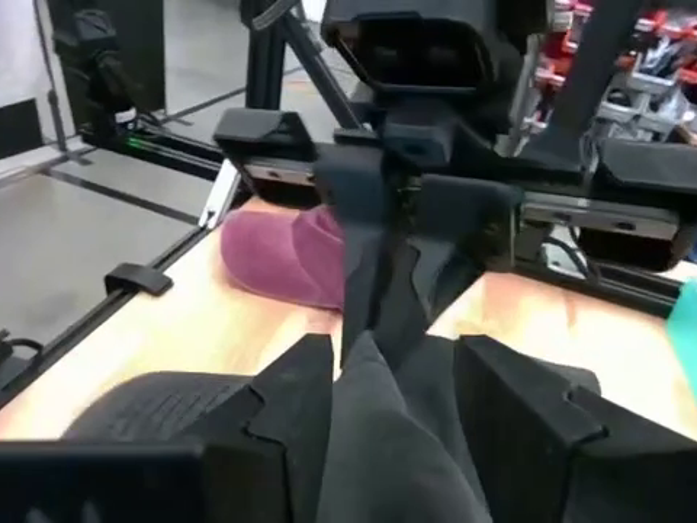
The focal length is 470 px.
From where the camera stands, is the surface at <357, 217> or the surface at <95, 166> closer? the surface at <357, 217>
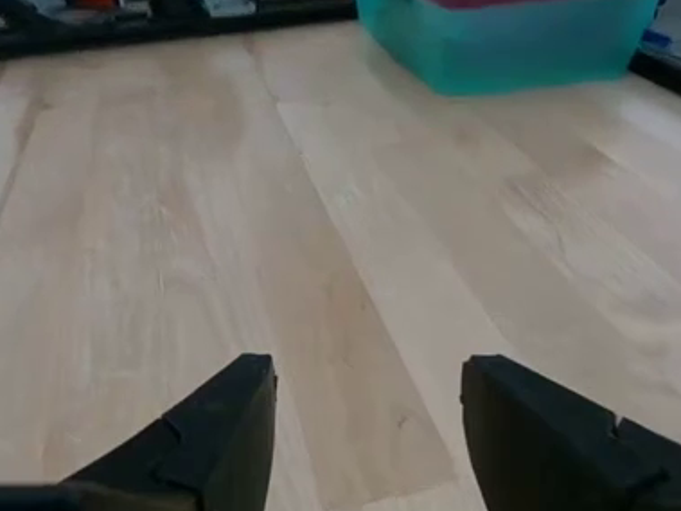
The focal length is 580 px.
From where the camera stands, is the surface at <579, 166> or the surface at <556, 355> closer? the surface at <556, 355>
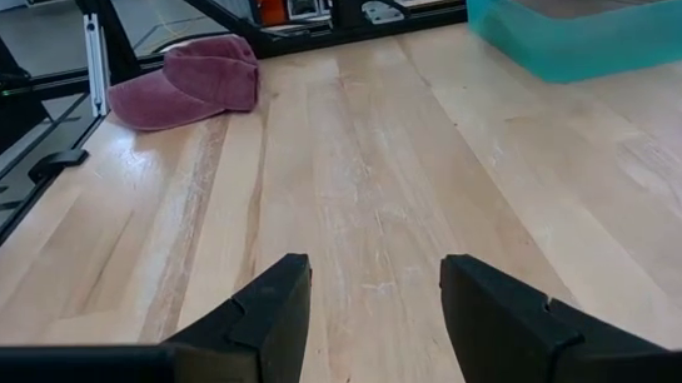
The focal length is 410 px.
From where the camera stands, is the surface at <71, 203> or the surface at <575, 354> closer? the surface at <575, 354>
